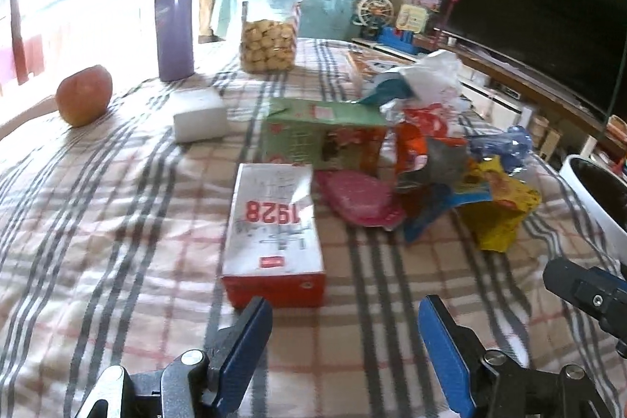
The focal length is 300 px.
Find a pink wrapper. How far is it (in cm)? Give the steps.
Position in the image: (357, 198)
Opposite edges: (321, 193), (400, 204)
Size in the image = √((400 − 321)² + (204 − 193)²) = 80 px
True size ≈ 5.5 cm
Depth = focal length × true size / size in the image = 300 × 5.5 / 80 = 20.6 cm
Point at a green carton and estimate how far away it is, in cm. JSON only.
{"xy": [323, 135], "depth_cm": 19.5}
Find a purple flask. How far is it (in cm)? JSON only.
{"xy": [175, 21], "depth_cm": 30.3}
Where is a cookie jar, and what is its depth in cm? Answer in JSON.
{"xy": [268, 30], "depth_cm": 35.2}
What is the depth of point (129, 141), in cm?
22.3
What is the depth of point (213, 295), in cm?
14.6
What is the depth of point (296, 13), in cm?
35.4
